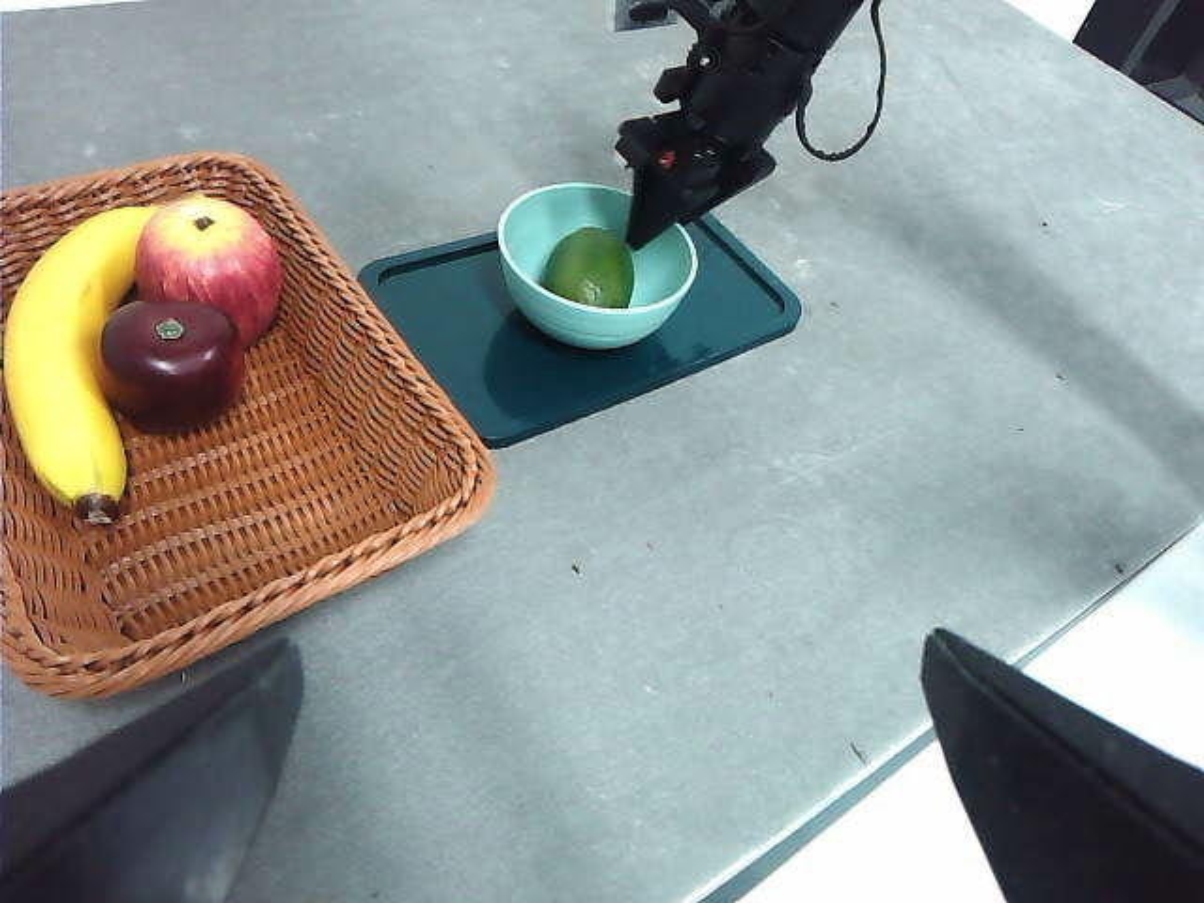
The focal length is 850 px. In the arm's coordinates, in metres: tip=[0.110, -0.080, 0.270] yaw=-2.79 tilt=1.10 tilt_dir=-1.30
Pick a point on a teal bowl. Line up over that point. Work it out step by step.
Teal bowl: at (563, 322)
Spot straight below the gripper: below the picture
Error right in the picture ~ 0.001 m
Error up in the picture ~ 0.319 m
Picture right, in the arm's axes = (cos(yaw), sin(yaw)) = (cos(-2.79), sin(-2.79)) = (-0.939, -0.344)
Picture up, in the arm's axes = (-sin(yaw), cos(yaw)) = (0.344, -0.939)
Move = error right * picture right + error up * picture up = 0.001 * (-0.939, -0.344) + 0.319 * (0.344, -0.939) = (0.109, -0.300) m
Target = tip + move = (0.110, -0.080) + (0.109, -0.300) = (0.219, -0.380) m
Distance to move = sqrt(0.109**2 + (-0.300)**2) = 0.319 m
Already lined up (within 0.02 m)? 0.319 >= 0.02, so no
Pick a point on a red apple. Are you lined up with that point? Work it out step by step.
Red apple: at (209, 262)
Spot straight below the gripper: below the picture
Error right in the picture ~ -0.175 m
Error up in the picture ~ 0.288 m
Picture right, in the arm's axes = (cos(yaw), sin(yaw)) = (cos(-2.79), sin(-2.79)) = (-0.939, -0.344)
Picture up, in the arm's axes = (-sin(yaw), cos(yaw)) = (0.344, -0.939)
Move = error right * picture right + error up * picture up = -0.175 * (-0.939, -0.344) + 0.288 * (0.344, -0.939) = (0.263, -0.210) m
Target = tip + move = (0.110, -0.080) + (0.263, -0.210) = (0.373, -0.290) m
Distance to move = sqrt(0.263**2 + (-0.210)**2) = 0.337 m
Lined up (within 0.02 m)? 0.337 >= 0.02, so no
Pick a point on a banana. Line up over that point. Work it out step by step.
Banana: at (46, 358)
Spot straight below the gripper: below the picture
Error right in the picture ~ -0.233 m
Error up in the picture ~ 0.233 m
Picture right, in the arm's axes = (cos(yaw), sin(yaw)) = (cos(-2.79), sin(-2.79)) = (-0.939, -0.344)
Picture up, in the arm's axes = (-sin(yaw), cos(yaw)) = (0.344, -0.939)
Move = error right * picture right + error up * picture up = -0.233 * (-0.939, -0.344) + 0.233 * (0.344, -0.939) = (0.299, -0.139) m
Target = tip + move = (0.110, -0.080) + (0.299, -0.139) = (0.409, -0.219) m
Distance to move = sqrt(0.299**2 + (-0.139)**2) = 0.330 m
Already lined up (within 0.02 m)? 0.330 >= 0.02, so no
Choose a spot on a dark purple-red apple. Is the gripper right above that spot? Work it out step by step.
Dark purple-red apple: at (170, 364)
Spot straight below the gripper: below the picture
Error right in the picture ~ -0.175 m
Error up in the picture ~ 0.226 m
Picture right, in the arm's axes = (cos(yaw), sin(yaw)) = (cos(-2.79), sin(-2.79)) = (-0.939, -0.344)
Picture up, in the arm's axes = (-sin(yaw), cos(yaw)) = (0.344, -0.939)
Move = error right * picture right + error up * picture up = -0.175 * (-0.939, -0.344) + 0.226 * (0.344, -0.939) = (0.242, -0.152) m
Target = tip + move = (0.110, -0.080) + (0.242, -0.152) = (0.352, -0.232) m
Distance to move = sqrt(0.242**2 + (-0.152)**2) = 0.286 m
Lined up (within 0.02 m)? 0.286 >= 0.02, so no
